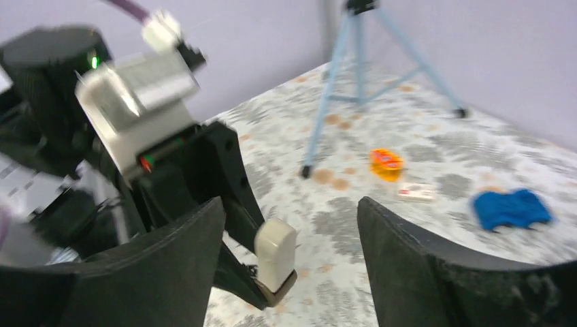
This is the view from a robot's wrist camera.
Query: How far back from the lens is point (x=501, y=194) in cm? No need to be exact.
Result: Roughly 43 centimeters
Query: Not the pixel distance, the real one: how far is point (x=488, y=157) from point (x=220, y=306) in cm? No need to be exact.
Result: Roughly 53 centimeters
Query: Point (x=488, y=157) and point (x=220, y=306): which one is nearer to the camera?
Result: Point (x=220, y=306)
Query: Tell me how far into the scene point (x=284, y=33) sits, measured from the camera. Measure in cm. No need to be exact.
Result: Roughly 85 centimeters
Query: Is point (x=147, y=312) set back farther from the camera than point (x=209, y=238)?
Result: No
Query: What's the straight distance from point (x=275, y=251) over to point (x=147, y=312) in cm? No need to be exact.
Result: Roughly 10 centimeters
